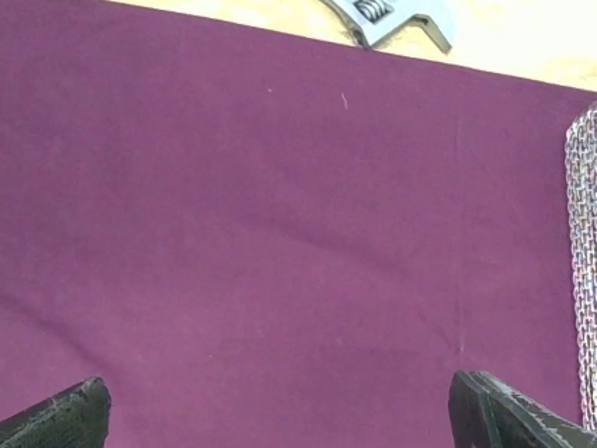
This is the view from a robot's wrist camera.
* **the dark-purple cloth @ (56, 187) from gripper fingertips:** 23.8 centimeters
